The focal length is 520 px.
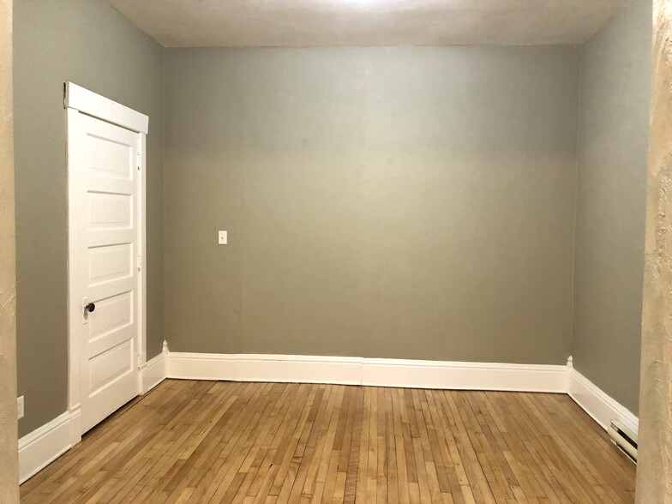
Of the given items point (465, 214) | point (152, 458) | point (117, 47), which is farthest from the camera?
point (465, 214)

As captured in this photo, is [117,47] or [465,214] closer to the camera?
[117,47]

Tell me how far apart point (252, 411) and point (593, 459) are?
2.21 meters

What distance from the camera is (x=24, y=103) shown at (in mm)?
2672

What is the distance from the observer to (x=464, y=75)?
4.21 m

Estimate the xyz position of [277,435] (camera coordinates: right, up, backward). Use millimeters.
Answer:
(-373, -1164, -3320)

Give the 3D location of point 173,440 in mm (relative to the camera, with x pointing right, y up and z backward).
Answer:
(-1007, -1167, -3236)

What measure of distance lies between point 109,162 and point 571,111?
138 inches

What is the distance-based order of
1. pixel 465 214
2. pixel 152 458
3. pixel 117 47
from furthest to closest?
pixel 465 214, pixel 117 47, pixel 152 458

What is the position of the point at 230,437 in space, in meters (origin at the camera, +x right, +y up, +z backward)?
(-0.66, -1.17, -3.28)

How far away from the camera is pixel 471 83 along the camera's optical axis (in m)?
4.20

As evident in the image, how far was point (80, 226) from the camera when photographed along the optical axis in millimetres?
3170

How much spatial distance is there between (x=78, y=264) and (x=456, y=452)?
2.53 m

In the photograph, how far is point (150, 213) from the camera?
419 centimetres

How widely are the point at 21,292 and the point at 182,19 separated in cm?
221

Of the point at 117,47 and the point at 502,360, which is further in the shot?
the point at 502,360

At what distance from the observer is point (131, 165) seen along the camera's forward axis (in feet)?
12.7

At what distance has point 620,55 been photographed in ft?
11.3

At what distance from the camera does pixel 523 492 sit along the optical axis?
2.63 metres

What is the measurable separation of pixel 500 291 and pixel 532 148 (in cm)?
118

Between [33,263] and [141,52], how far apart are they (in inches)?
77.9

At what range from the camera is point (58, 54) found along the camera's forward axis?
293cm

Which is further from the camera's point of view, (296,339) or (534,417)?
(296,339)
